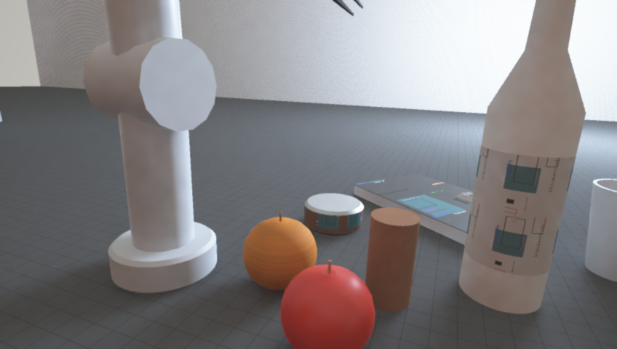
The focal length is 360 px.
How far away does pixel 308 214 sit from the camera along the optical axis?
1.632ft

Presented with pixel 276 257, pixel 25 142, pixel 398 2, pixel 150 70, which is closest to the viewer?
pixel 150 70

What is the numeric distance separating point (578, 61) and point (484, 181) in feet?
8.301

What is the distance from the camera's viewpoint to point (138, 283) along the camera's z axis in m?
0.339

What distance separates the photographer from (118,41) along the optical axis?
30.4 centimetres

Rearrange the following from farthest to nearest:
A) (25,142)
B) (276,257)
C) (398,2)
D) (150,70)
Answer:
(398,2) → (25,142) → (276,257) → (150,70)

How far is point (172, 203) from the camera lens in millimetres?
349

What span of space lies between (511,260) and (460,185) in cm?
44.0

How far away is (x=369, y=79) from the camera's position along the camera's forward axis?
2.730 meters

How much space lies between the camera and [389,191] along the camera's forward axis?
62.0 cm

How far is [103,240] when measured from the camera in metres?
0.452

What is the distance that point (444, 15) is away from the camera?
2439 millimetres

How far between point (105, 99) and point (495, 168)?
1.173ft

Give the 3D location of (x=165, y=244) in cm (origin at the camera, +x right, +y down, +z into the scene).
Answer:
(-14.2, 7.0, 35.5)

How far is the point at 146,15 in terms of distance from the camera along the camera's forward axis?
299 mm

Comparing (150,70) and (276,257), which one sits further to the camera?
(276,257)

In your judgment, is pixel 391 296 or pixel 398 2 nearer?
pixel 391 296

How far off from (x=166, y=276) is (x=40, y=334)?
10.2 cm

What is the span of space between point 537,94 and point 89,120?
1655mm

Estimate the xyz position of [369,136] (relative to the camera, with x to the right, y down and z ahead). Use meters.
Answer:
(0.230, -0.143, 1.333)

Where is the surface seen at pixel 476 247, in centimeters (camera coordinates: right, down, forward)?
(16.3, 7.1, 34.5)

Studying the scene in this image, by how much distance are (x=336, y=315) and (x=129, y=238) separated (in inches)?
9.97

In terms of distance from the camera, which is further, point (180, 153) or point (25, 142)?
point (25, 142)
